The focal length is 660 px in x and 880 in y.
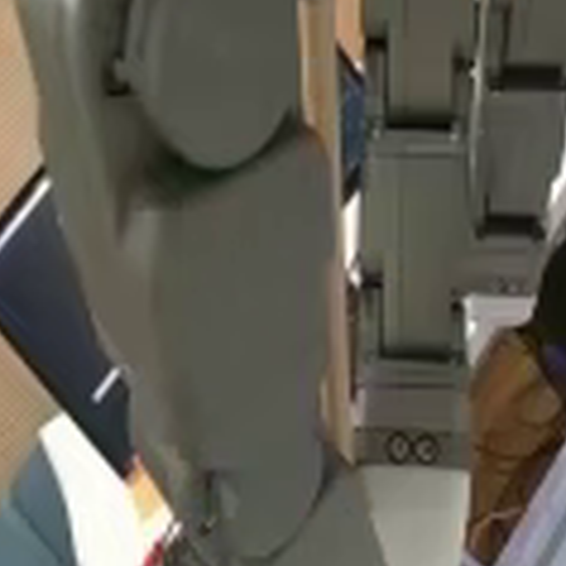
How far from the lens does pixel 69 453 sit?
212.8 centimetres

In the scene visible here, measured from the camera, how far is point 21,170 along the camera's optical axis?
249.5 centimetres

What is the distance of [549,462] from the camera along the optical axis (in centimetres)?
149.0

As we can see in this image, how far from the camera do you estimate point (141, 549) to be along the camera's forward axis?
1047 mm

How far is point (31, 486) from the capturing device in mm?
2287

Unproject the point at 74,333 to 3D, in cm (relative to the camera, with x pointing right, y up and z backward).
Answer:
(-27.8, -5.2, -94.1)

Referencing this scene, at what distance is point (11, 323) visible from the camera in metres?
0.937

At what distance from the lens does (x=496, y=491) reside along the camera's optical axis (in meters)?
1.593

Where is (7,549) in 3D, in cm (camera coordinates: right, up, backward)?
(-87.6, -64.7, -225.7)

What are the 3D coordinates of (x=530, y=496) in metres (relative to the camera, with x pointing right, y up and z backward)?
(0.579, -0.379, -1.478)

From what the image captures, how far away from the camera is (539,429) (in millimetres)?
1595

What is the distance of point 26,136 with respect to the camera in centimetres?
249.8
